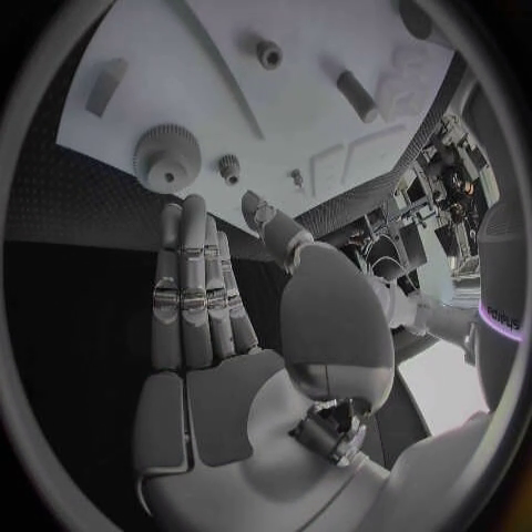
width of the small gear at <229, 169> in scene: 22 mm
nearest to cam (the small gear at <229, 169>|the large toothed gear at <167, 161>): The large toothed gear
